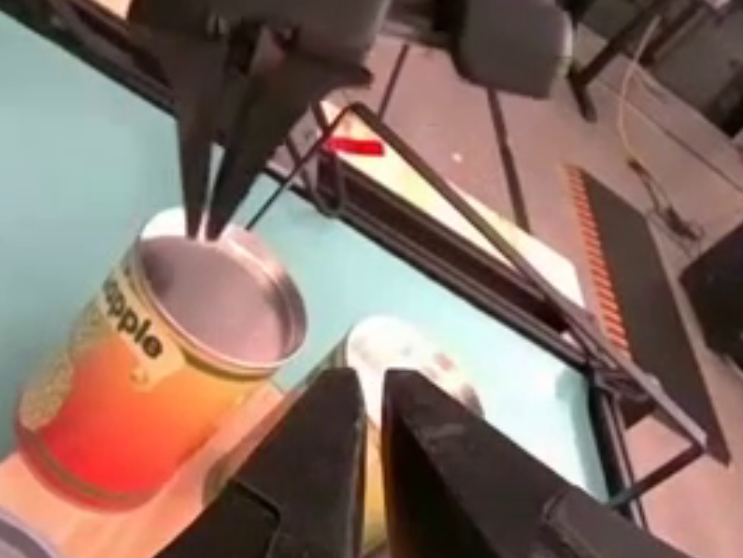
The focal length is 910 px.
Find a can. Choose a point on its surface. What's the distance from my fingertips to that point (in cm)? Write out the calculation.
Where the fingertips would meet: at (394, 420), depth ≈ 10.9 cm
Can: at (192, 323), depth ≈ 28.6 cm
Forward = object depth - fingertip depth = 28.6 - 10.9 = 17.7 cm
Right of the fingertips ≈ -4.6 cm
Down from the fingertips ≈ 0.0 cm
Total distance = √(forward² + right² + down²) = √(17.7² + (-4.6)² + 0.0²) = 18.3 cm
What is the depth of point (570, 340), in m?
0.74
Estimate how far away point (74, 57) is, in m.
0.60
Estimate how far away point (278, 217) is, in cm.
61.8
